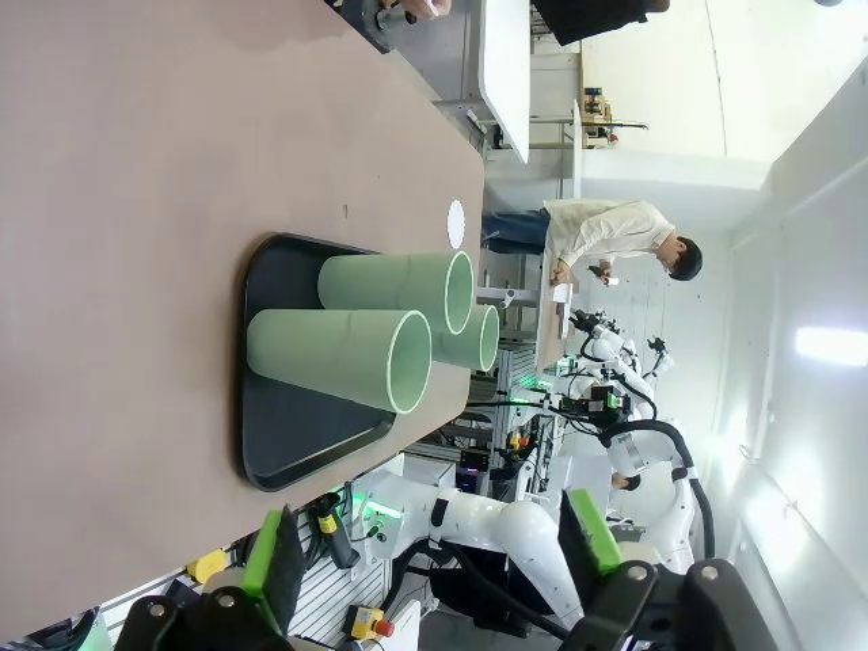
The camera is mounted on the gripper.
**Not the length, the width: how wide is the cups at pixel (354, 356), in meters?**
About 0.074 meters

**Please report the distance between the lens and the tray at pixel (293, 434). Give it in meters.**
About 0.524 meters

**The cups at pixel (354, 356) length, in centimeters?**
About 17.2 centimeters

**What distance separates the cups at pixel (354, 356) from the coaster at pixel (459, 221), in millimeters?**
About 635 millimeters

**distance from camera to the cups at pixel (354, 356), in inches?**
About 14.9 inches

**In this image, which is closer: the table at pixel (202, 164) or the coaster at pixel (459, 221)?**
The table

